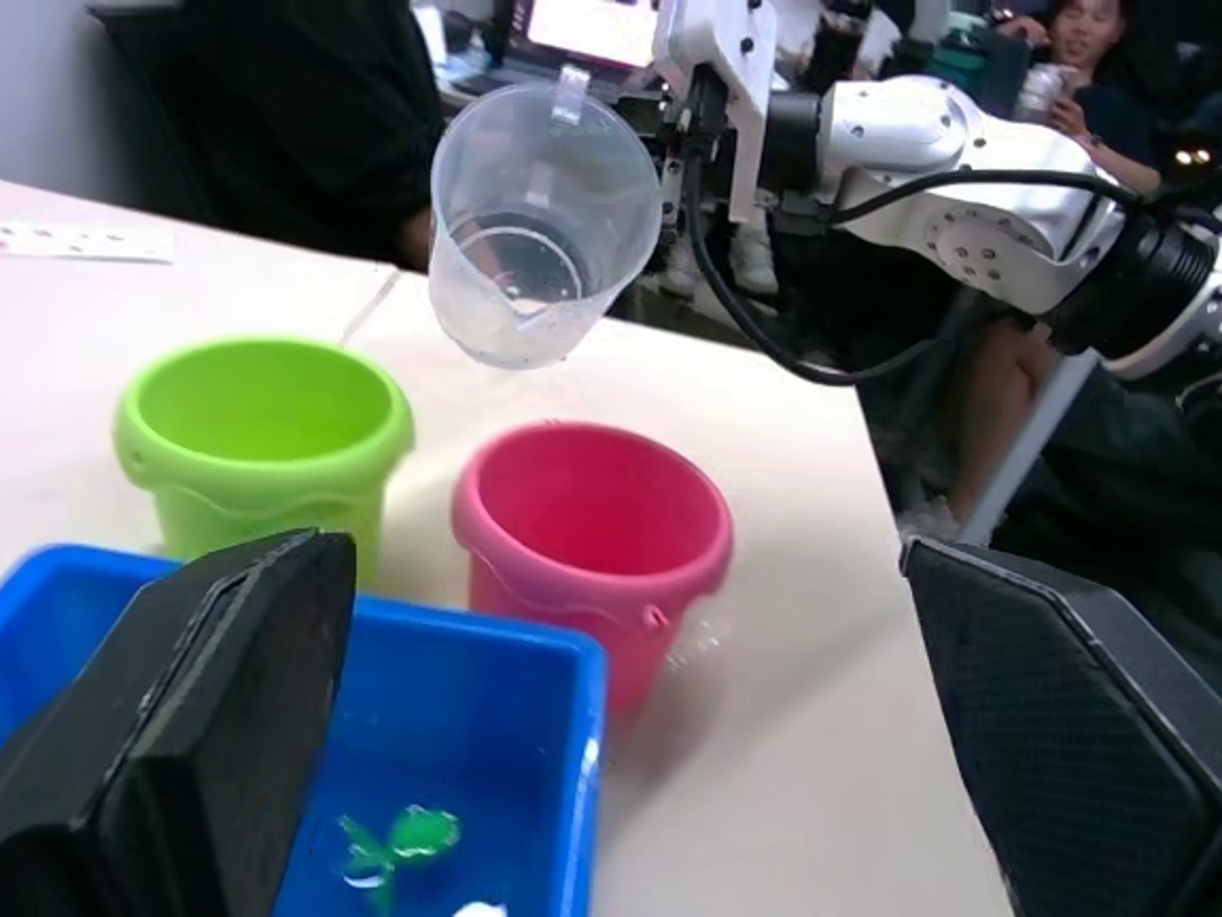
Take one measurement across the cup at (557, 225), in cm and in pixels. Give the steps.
Real size ≈ 9.1 cm
Edges: (436, 223), (659, 227)
Size in pixels = √((659 − 436)² + (227 − 223)²) = 223 px
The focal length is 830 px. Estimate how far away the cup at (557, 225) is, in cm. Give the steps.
Depth = focal length × real size ÷ size in pixels = 830 × 9.1 ÷ 223 = 33.9 cm
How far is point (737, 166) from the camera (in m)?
0.342
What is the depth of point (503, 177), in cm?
33.6
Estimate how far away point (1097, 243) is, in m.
0.329
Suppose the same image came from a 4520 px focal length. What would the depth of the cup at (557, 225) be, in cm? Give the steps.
Depth = focal length × real size ÷ size in pixels = 4520 × 9.1 ÷ 223 = 184.4 cm
